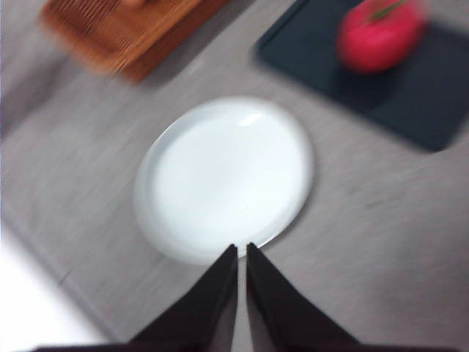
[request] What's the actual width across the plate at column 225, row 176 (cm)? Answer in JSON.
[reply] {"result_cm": 21}
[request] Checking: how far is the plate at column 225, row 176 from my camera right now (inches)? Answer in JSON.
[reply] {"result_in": 15}
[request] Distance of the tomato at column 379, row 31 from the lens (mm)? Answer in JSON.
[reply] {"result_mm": 343}
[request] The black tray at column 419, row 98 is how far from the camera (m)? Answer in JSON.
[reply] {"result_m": 0.37}
